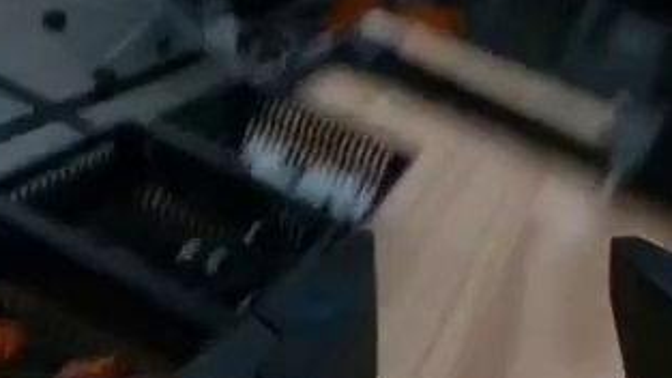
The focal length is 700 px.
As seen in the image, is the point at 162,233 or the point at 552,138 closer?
the point at 162,233

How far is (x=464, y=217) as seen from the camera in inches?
21.11

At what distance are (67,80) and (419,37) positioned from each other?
1555 mm

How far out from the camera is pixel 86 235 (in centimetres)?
42.9

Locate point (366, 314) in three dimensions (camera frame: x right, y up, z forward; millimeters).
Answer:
(4, -16, 92)

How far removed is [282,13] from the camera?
201.3cm

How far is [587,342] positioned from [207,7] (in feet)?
6.173

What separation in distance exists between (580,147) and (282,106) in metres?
0.306

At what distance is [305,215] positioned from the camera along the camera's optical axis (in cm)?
42.1

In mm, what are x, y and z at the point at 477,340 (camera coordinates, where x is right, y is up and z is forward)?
(88, -94, 427)

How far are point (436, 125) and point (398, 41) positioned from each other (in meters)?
0.149

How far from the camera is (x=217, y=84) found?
1.729 ft

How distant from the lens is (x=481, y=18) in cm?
281.8

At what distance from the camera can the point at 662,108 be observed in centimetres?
61.8

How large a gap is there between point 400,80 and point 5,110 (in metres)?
1.490

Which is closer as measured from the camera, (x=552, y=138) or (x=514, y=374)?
(x=514, y=374)

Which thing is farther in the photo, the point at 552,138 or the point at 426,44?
the point at 426,44

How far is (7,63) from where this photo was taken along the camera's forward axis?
2.101 meters

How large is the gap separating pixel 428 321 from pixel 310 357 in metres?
0.372

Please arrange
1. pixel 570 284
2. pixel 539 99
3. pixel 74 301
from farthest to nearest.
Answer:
pixel 539 99 → pixel 570 284 → pixel 74 301

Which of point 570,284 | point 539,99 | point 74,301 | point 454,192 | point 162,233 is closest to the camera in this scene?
point 74,301

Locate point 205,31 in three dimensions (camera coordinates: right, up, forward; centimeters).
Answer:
(-38.4, 47.9, 217.8)

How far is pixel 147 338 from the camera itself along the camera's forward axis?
1.131ft
